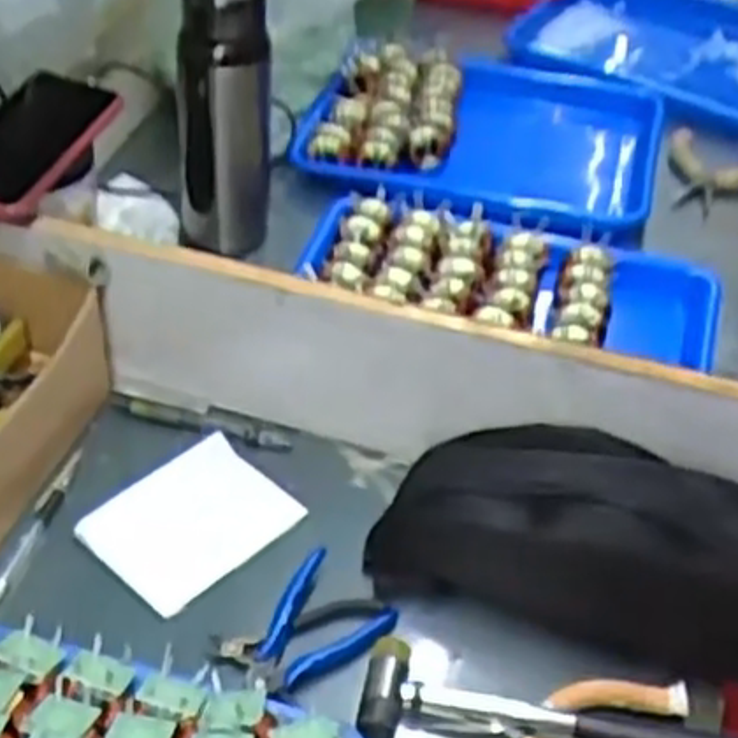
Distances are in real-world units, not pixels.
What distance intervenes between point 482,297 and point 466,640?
31.7 centimetres

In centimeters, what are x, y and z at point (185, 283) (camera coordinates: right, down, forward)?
(-13.0, -6.0, 78.5)

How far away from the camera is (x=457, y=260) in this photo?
0.96 metres

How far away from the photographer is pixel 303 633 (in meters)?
0.68

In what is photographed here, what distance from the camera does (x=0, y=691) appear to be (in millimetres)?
585

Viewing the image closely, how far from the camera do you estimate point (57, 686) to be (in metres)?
0.60

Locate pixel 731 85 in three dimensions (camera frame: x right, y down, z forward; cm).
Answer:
(39.7, -30.9, 130.5)

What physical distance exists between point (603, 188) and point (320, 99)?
30.3 centimetres

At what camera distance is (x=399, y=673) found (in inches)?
25.46

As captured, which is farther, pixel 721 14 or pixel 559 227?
pixel 721 14

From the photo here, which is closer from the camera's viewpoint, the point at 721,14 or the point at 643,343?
the point at 643,343

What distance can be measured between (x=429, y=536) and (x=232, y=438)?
0.636 ft

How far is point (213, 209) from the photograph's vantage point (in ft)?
3.32

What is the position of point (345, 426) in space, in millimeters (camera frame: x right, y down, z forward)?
(-18, 42, 812)

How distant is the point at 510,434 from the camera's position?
2.474ft

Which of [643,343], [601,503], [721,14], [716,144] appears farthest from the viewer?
[721,14]

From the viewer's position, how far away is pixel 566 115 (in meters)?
1.32

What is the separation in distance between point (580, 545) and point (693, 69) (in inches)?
33.28

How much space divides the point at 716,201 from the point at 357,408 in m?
0.51

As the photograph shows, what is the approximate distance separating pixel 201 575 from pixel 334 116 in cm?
57.7

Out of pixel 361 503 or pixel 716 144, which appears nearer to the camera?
pixel 361 503

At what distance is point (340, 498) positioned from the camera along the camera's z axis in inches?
30.88

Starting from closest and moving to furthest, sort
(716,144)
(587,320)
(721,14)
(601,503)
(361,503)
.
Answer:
(601,503) < (361,503) < (587,320) < (716,144) < (721,14)
